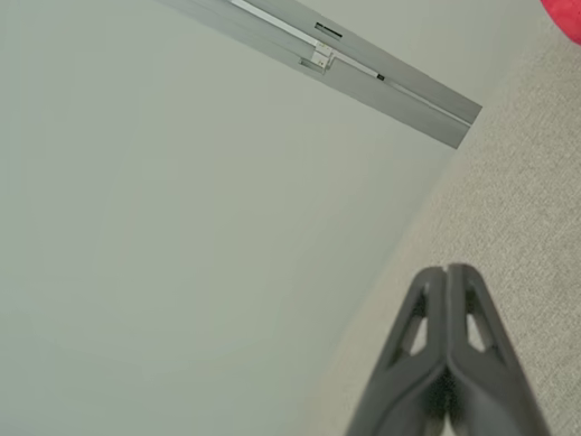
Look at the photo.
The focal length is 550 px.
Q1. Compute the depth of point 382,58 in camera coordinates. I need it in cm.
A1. Its depth is about 65.1 cm.

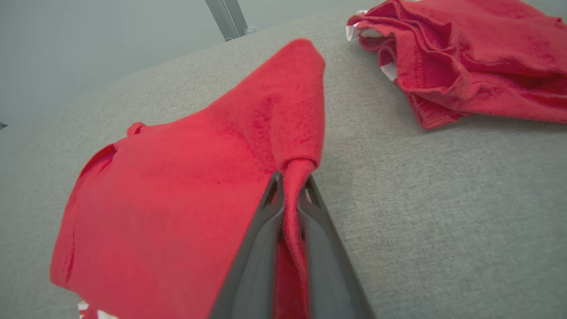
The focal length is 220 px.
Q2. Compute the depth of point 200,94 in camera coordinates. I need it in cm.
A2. Its depth is about 25.1 cm.

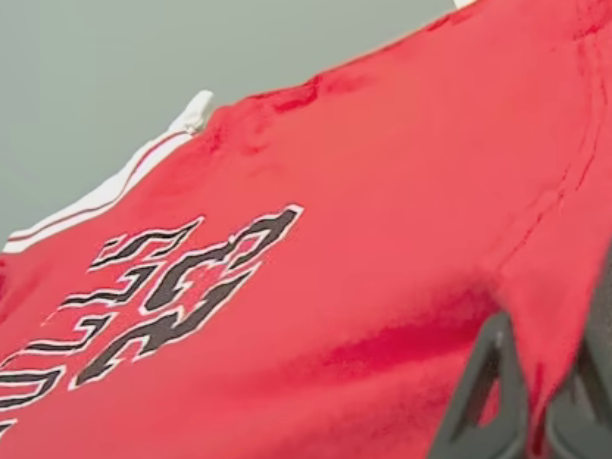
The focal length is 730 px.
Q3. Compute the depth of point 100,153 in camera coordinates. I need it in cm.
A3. Its depth is about 87.6 cm.

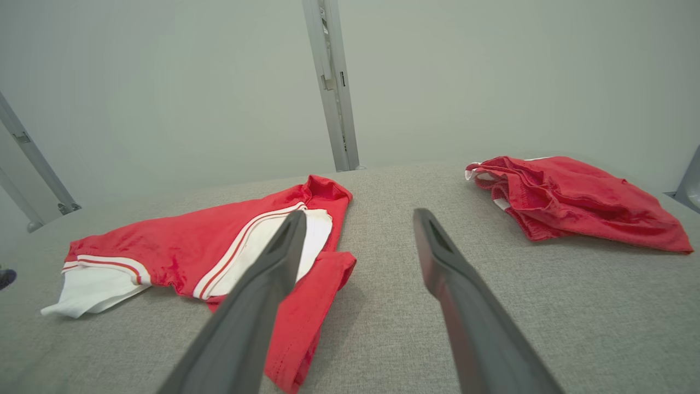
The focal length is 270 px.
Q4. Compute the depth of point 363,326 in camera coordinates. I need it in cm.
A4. Its depth is about 21.5 cm.

